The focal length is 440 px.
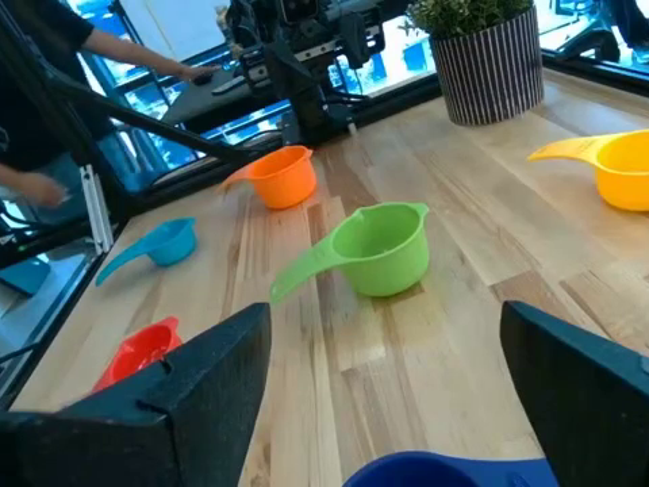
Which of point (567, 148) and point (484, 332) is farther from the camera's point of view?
point (567, 148)

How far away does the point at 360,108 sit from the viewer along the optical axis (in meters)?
0.76

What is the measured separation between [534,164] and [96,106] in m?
0.63

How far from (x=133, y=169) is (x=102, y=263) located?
242 millimetres

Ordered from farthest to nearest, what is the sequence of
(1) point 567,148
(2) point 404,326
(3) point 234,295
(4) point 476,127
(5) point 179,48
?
(5) point 179,48 → (4) point 476,127 → (3) point 234,295 → (1) point 567,148 → (2) point 404,326

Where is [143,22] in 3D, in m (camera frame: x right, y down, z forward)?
(-1.266, -1.558, 3.142)

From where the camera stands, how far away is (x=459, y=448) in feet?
0.77

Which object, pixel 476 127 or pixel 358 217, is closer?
pixel 358 217

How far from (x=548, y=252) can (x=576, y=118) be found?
247 mm

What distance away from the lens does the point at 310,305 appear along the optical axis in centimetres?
38.9

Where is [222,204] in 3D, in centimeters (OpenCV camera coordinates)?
(-15.2, -5.8, 66.9)

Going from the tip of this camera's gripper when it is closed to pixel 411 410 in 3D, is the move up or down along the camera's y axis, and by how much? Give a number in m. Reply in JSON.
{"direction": "down", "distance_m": 0.083}

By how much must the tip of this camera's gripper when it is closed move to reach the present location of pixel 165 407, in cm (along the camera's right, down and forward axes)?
(-3.8, 0.3, -4.9)

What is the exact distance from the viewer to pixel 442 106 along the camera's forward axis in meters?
0.68

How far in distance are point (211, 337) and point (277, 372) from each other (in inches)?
10.35

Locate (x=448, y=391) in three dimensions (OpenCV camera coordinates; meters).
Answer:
(0.077, 0.091, 0.265)

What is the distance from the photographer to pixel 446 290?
0.34 m

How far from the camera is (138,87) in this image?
11.401 feet

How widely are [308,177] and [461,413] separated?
368 mm

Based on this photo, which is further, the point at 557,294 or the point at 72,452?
the point at 557,294

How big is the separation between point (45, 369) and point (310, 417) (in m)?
0.33

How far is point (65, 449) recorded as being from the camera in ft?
0.13

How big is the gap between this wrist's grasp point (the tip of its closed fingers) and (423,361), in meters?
0.20

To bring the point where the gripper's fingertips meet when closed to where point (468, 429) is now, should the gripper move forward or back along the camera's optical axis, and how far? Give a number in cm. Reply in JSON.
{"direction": "forward", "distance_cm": 13.3}

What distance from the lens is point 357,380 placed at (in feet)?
0.98

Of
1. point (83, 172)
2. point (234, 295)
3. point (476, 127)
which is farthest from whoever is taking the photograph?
point (83, 172)

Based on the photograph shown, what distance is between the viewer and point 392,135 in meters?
0.65
